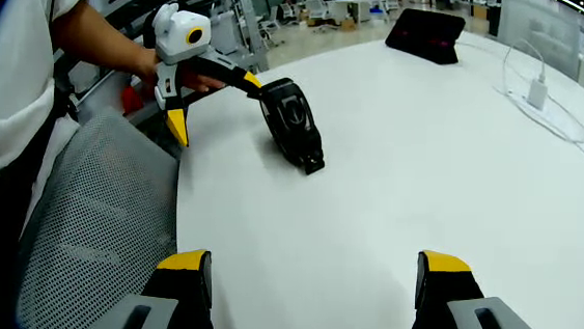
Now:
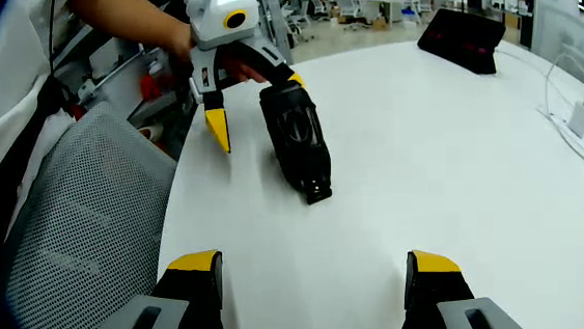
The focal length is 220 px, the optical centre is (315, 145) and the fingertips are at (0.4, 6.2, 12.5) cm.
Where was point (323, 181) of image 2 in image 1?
[317, 155]
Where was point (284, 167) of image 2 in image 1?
[283, 147]
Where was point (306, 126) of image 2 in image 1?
[301, 111]
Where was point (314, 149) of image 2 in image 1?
[308, 131]
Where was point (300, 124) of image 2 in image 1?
[297, 109]
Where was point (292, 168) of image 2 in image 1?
[290, 147]
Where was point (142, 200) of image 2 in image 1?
[152, 194]
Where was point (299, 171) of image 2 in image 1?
[295, 150]
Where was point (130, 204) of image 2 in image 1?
[141, 198]
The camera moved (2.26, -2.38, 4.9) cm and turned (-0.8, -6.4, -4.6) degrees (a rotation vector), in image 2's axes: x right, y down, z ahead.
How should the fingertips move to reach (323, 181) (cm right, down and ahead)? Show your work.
In image 1: (317, 155)
Lens distortion: small
With the camera's turn undone = (317, 155) rotated by (0.8, 6.4, 4.6) degrees = (341, 153)
Parallax in y = 153 - 181 = -28 px
Pixels from centre = 153 - 145 = 8 px
Depth = (focal length * move down - pixels from centre * move ahead) / parallax = (220 * (-2.38) - 8 * 4.9) / (-28) = (-523.6 - 39.2) / (-28) = -562.8 / (-28) = 20.1 cm
Right of the camera = (x - centre x) * depth / focal length = (323 - 315) * 20.1 / 220 = 0.7 cm
Down from the camera = (y - centre y) * depth / focal length = (181 - 145) * 20.1 / 220 = 3.3 cm
From the fingertips = (right, down, depth) - fingertips = (0.7, 3.3, 20.1) - (0.4, 6.2, 12.5) = (0.3, -2.9, 7.6) cm
Between the fingers? no
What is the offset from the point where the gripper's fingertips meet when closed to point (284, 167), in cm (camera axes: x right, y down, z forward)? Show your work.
In image 1: (283, 147)
Lens distortion: small
With the camera's turn undone = (283, 147) rotated by (0.8, 6.4, 4.6) degrees = (308, 142)
Parallax in y = 142 - 167 = -25 px
Pixels from centre = 142 - 145 = -3 px
Depth = (focal length * move down - pixels from centre * move ahead) / parallax = (220 * (-2.38) - (-3) * 4.9) / (-25) = (-523.6 - (-14.7)) / (-25) = -508.9 / (-25) = 20.4 cm
Right of the camera = (x - centre x) * depth / focal length = (284 - 315) * 20.4 / 220 = -2.9 cm
Down from the camera = (y - centre y) * depth / focal length = (167 - 145) * 20.4 / 220 = 2.0 cm
From the fingertips = (right, down, depth) - fingertips = (-2.9, 2.0, 20.4) - (0.4, 6.2, 12.5) = (-3.3, -4.2, 7.9) cm
Between the fingers? no
